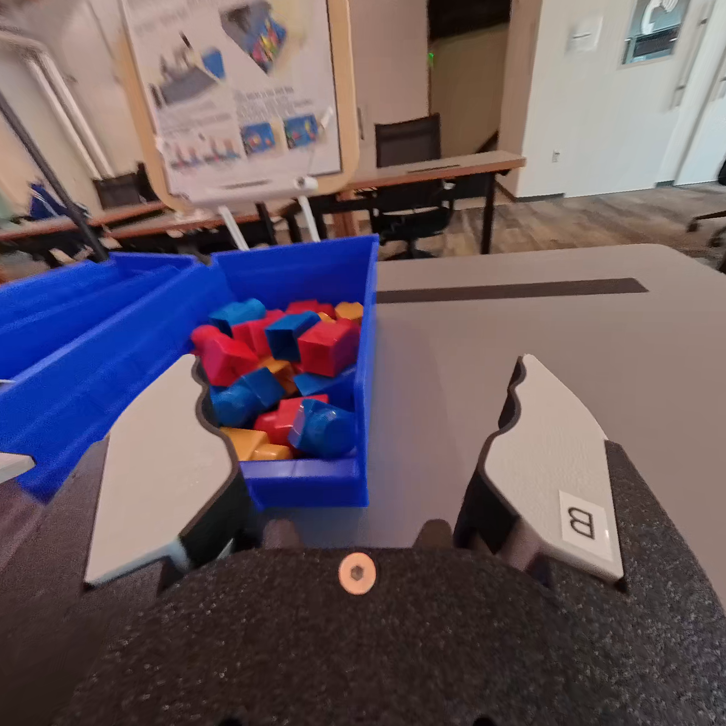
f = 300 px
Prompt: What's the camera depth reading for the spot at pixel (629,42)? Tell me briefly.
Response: Close to 118.1 inches.

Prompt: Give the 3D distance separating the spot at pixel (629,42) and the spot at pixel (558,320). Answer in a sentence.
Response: It's about 186.5 inches.

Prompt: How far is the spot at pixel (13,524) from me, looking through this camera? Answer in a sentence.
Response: The depth is 8.6 inches.

